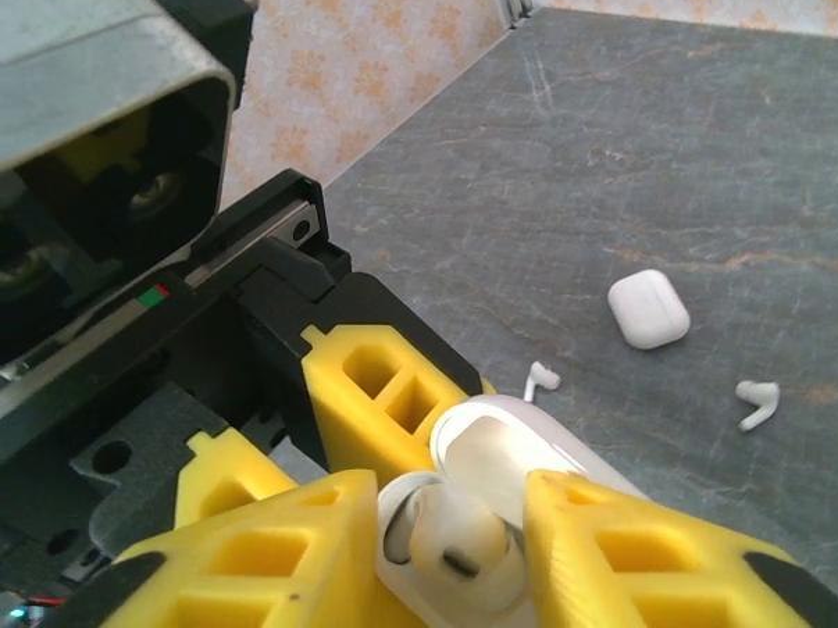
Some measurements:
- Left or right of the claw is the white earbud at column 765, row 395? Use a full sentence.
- With the gripper as reference, the white earbud at column 765, row 395 sits to the right.
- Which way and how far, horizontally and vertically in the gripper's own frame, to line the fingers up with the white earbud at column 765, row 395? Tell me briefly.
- Go 186 mm to the right and 123 mm down.
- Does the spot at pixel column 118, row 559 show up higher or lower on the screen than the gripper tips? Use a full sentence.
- The spot at pixel column 118, row 559 is lower in the photo.
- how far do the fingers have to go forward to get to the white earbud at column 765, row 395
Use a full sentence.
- Projected onto the approach axis, the distance from the fingertips to the white earbud at column 765, row 395 comes to 191 mm.
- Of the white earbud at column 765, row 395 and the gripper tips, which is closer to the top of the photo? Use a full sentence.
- The white earbud at column 765, row 395 is closer to the top edge than the gripper tips.
